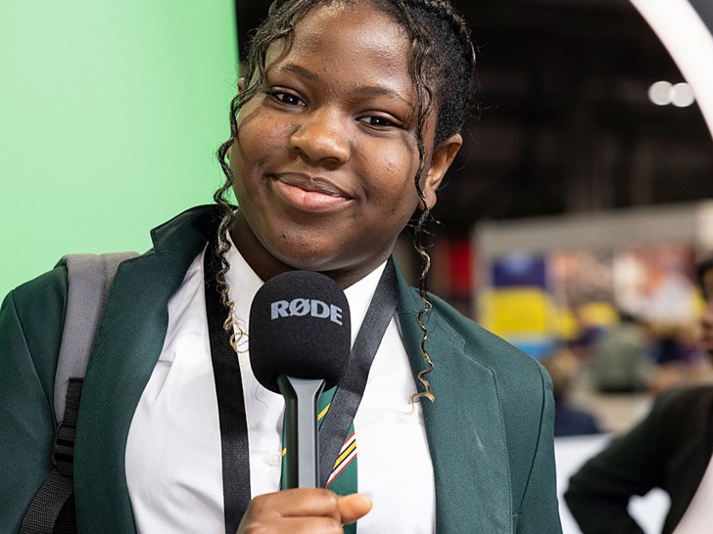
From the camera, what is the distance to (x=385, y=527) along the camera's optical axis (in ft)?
2.82

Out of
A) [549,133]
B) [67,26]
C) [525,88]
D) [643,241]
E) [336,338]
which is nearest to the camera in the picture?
[336,338]

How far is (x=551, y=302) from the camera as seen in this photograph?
8.18m

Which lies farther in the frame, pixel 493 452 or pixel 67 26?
pixel 67 26

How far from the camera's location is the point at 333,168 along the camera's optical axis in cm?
82

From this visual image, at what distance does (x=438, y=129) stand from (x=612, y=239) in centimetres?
708

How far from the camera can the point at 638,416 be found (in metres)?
6.71

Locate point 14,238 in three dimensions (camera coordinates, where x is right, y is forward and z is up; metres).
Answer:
(-0.40, 1.32, 0.03)

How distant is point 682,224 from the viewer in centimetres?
711

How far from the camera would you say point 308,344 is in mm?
688

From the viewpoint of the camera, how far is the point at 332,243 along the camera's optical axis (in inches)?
33.5

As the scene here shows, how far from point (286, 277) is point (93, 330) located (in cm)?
23

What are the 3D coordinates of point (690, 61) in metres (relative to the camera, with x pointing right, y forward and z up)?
(0.20, 0.68, 0.12)

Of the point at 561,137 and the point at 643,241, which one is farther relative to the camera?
the point at 561,137

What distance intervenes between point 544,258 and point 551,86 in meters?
2.37

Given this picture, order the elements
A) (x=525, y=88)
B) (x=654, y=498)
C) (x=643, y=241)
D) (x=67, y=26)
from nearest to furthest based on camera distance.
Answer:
(x=67, y=26) < (x=654, y=498) < (x=643, y=241) < (x=525, y=88)

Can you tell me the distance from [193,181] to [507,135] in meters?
11.2

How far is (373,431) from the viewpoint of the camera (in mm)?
882

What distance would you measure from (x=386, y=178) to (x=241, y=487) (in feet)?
0.82

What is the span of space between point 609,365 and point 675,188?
6.79m

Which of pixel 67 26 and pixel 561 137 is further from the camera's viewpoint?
pixel 561 137

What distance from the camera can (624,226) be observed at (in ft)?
25.1

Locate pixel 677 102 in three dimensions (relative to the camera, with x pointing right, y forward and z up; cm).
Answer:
(277, 990, 143)
